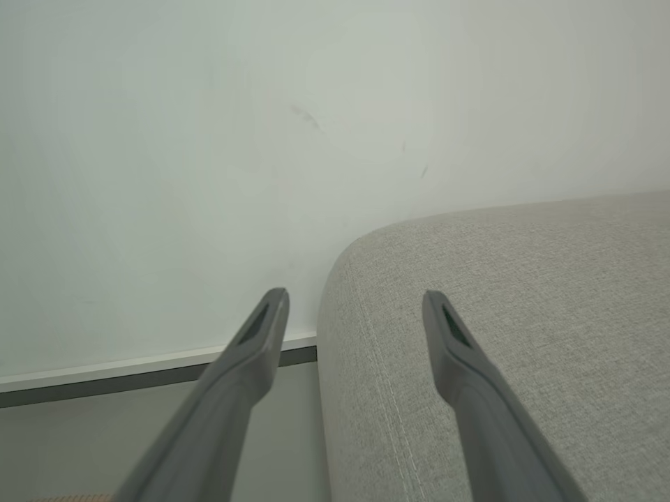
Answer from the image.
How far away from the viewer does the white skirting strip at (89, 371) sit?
57.5 cm
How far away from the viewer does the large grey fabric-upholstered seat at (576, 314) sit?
20.2 cm
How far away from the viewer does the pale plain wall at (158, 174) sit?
45.1 cm
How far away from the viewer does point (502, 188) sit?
52.4 cm
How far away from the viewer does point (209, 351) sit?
59.1 cm
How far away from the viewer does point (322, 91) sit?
42.9 cm
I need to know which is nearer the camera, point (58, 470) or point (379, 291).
point (379, 291)
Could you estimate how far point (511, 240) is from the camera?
28.9 cm
